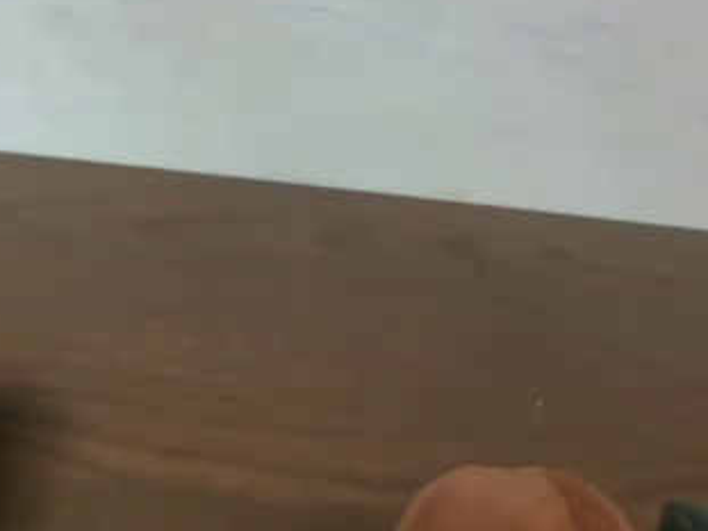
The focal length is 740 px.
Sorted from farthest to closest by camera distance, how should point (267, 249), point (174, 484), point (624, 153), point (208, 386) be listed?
1. point (624, 153)
2. point (267, 249)
3. point (208, 386)
4. point (174, 484)

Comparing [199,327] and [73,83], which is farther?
[73,83]

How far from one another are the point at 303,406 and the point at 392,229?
220 mm

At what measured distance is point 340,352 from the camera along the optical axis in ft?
1.371

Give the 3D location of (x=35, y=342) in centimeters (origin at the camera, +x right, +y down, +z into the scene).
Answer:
(-17.3, 4.2, 38.5)

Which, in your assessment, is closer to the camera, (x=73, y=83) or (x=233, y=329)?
(x=233, y=329)

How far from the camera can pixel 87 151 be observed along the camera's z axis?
0.600m

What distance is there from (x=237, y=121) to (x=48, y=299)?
231 mm

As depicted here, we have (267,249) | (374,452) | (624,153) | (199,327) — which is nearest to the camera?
(374,452)

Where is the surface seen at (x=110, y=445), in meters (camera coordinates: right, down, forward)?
(-0.112, 0.083, 0.328)

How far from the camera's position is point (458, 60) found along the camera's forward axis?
1.867ft

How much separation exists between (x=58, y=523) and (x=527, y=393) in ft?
0.811

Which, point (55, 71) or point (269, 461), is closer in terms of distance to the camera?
point (269, 461)

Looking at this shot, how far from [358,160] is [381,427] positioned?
0.956 feet

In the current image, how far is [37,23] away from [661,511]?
527 millimetres

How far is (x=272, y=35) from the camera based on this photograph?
1.827 ft

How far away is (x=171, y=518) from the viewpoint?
11.76 inches

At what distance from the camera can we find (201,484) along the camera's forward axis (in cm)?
31.7

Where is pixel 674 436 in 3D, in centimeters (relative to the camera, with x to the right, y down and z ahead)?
(16.4, 8.8, 39.4)

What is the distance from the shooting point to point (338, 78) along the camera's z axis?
1.883ft

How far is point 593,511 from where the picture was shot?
0.220 meters

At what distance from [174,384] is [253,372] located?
0.043 meters

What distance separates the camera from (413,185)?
0.617 m
